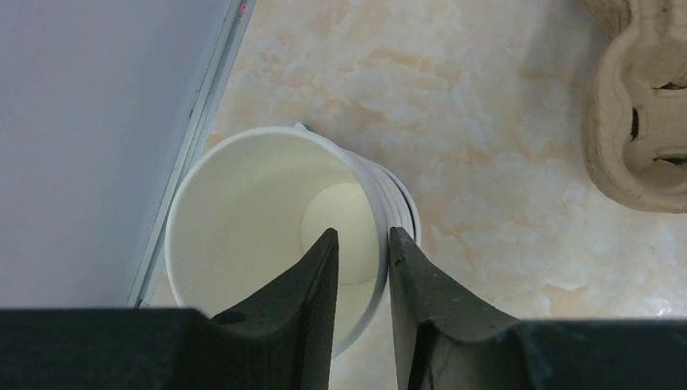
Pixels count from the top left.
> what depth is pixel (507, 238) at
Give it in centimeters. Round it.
31 cm
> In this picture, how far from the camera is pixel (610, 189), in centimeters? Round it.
23 cm
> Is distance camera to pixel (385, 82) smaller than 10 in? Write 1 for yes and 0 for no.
0
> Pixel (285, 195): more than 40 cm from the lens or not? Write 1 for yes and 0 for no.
0
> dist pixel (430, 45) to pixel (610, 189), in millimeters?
172 mm
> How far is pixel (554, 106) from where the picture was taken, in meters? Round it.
0.30 m
